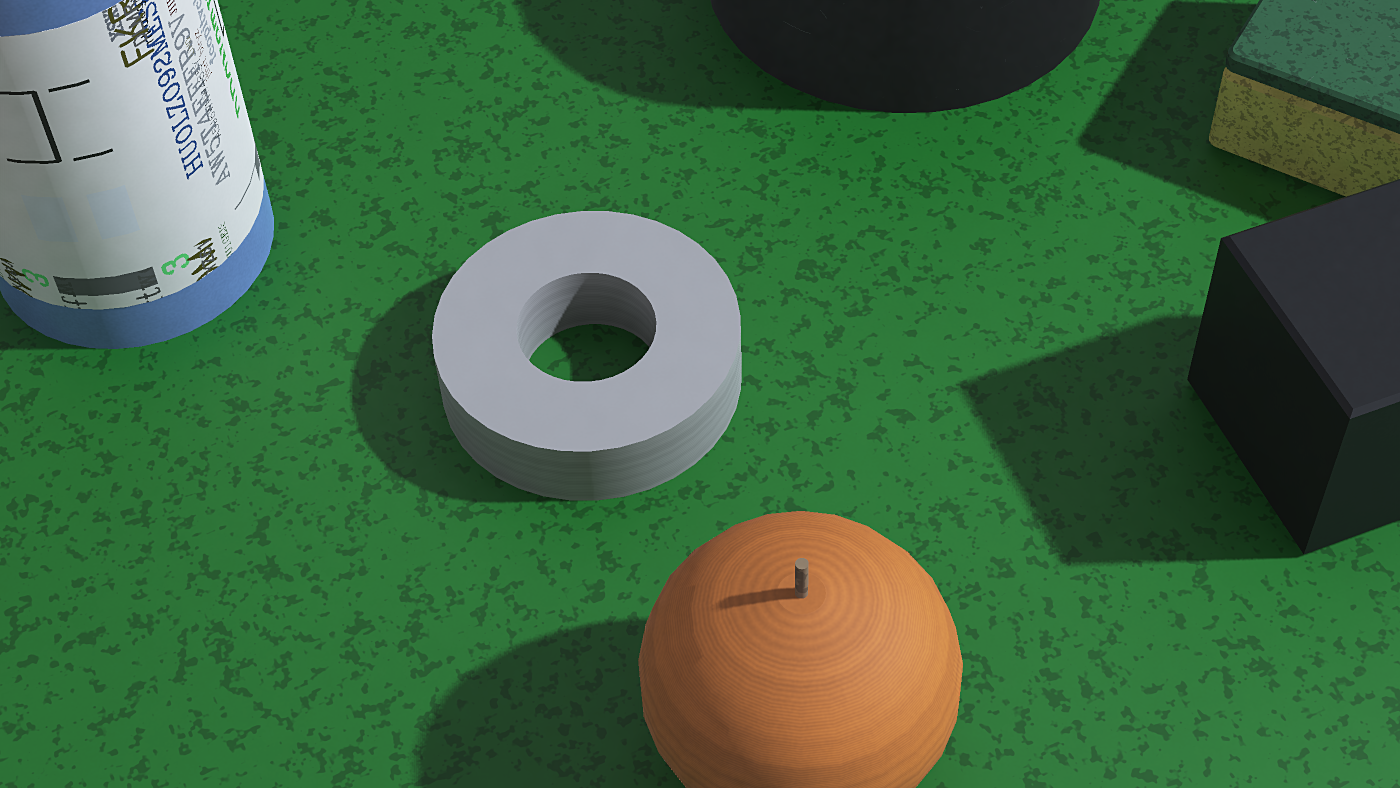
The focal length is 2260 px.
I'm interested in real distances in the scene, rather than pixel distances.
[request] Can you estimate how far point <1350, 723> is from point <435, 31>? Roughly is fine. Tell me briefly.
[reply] I get 12 in.
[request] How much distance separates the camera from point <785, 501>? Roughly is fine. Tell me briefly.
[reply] About 20 in.
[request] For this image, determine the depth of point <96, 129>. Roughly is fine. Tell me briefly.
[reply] About 19 in.
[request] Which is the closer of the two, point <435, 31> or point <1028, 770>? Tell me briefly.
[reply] Point <1028, 770> is closer to the camera.
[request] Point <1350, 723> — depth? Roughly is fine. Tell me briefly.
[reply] It's roughly 19 in from the lens.
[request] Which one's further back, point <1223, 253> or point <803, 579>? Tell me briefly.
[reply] I'd go with point <1223, 253>.
